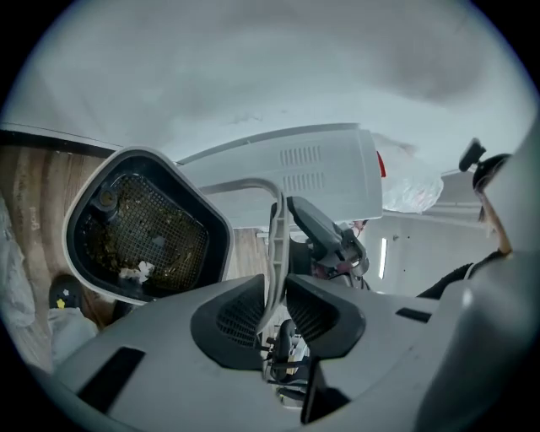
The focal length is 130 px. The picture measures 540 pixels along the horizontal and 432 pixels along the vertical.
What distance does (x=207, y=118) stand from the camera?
245 mm

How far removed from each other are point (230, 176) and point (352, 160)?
0.364m

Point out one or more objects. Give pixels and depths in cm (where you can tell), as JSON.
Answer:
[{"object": "mesh-lined container", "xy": [143, 228]}, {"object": "thin white handle", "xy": [275, 244], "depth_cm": 11.4}]

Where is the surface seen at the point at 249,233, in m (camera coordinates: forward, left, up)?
(1.372, 0.241, -0.196)

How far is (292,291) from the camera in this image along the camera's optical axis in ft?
0.319

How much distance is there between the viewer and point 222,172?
0.393 metres

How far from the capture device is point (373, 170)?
29.1 cm

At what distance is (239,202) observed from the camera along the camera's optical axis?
0.390m

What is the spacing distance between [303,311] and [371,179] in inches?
14.69

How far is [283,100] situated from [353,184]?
0.272m

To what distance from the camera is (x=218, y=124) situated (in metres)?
0.275

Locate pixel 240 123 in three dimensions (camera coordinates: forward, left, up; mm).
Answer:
(289, 83, 243)

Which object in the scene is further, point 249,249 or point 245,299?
point 249,249

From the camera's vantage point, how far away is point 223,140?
1.164ft

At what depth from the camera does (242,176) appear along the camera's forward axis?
377 millimetres

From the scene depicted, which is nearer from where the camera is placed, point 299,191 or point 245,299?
point 245,299

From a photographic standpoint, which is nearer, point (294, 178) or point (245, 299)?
point (245, 299)

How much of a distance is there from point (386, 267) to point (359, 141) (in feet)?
12.998
